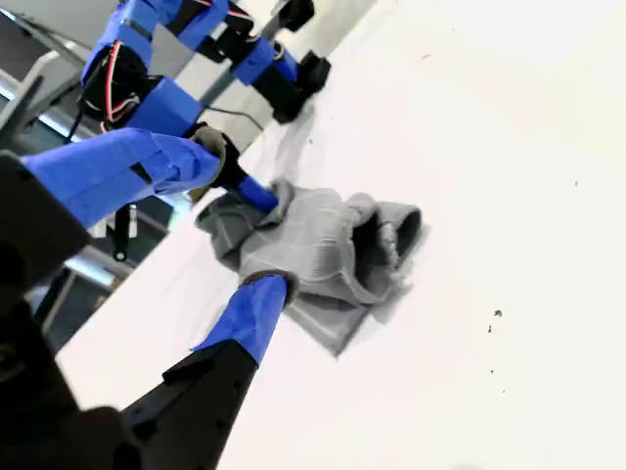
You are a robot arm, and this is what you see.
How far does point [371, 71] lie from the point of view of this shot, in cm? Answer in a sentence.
That's 42.2 cm.
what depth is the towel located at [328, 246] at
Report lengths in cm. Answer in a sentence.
It's about 25.6 cm away.
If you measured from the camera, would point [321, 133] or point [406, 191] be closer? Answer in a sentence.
Point [406, 191] is in front.
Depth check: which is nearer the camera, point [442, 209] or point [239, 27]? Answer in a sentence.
The nearer one is point [442, 209].
